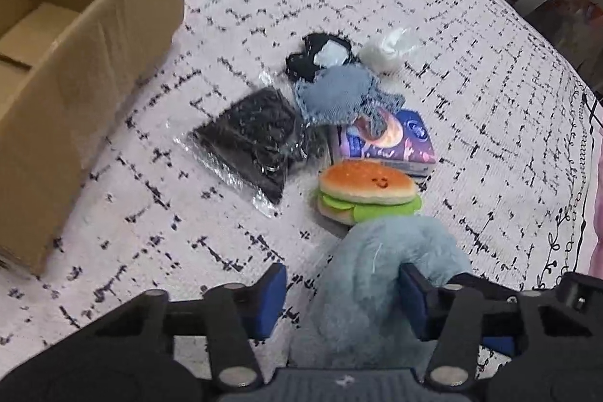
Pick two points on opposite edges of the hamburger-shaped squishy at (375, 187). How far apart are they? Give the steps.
Physical size ≈ 5.4 cm
Endpoints: (318, 198), (413, 181)
Size in the image = √((413 − 318)² + (198 − 181)²) = 97 px
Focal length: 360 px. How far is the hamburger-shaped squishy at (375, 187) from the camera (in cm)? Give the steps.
Depth = focal length × physical size ÷ size in the image = 360 × 5.4 ÷ 97 = 20.0 cm
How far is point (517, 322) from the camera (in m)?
0.08
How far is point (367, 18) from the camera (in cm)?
32.3
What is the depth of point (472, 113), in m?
0.31
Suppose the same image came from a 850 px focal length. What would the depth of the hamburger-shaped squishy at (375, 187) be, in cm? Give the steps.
Depth = focal length × physical size ÷ size in the image = 850 × 5.4 ÷ 97 = 47.3 cm
